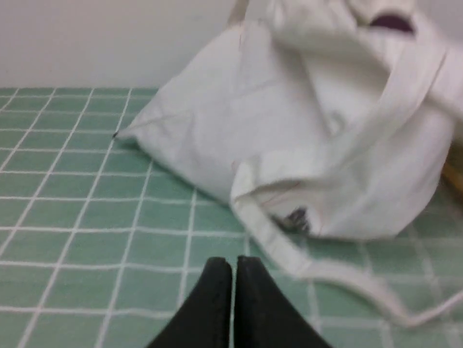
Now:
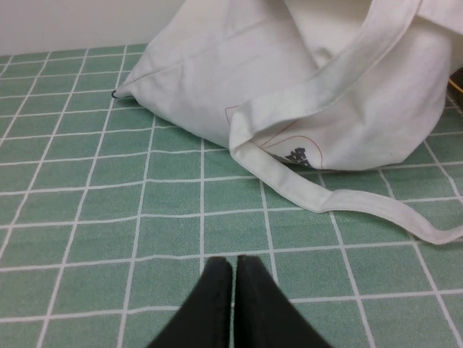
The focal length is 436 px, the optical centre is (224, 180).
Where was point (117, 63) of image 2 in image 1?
[120, 105]
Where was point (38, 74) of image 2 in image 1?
[42, 109]
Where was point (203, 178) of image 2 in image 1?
[190, 231]
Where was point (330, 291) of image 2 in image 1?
out of view
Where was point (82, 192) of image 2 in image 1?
[69, 234]
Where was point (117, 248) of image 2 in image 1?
[95, 297]
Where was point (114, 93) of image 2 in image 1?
[116, 135]
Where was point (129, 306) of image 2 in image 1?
out of view
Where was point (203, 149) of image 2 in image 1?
[194, 202]
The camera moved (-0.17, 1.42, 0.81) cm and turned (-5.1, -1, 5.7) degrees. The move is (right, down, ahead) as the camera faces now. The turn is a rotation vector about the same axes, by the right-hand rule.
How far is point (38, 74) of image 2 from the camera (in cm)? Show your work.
Same point in image 1: (42, 109)
Lens distortion: small
Corrected for the turn = (42, 109) rotated by (5.1, 1, -5.7) degrees = (40, 88)
Parallax in y = 88 - 74 = 14 px
Pixels from centre = 88 - 180 = -92 px
Depth = (focal length × move down - pixels from centre × move ahead) / parallax = (436 × 1.42 - (-92) × 0.81) / 14 = (619.12 - (-74.52)) / 14 = 693.64 / 14 = 49.5 cm
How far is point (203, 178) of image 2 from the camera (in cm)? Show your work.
Same point in image 1: (190, 231)
Lens distortion: small
Corrected for the turn = (190, 231) rotated by (5.1, 1, -5.7) degrees = (201, 195)
Parallax in y = 195 - 178 = 17 px
Pixels from centre = 195 - 180 = 15 px
Depth = (focal length × move down - pixels from centre × move ahead) / parallax = (436 × 1.42 - 15 × 0.81) / 17 = (619.12 - 12.15) / 17 = 606.97 / 17 = 35.7 cm
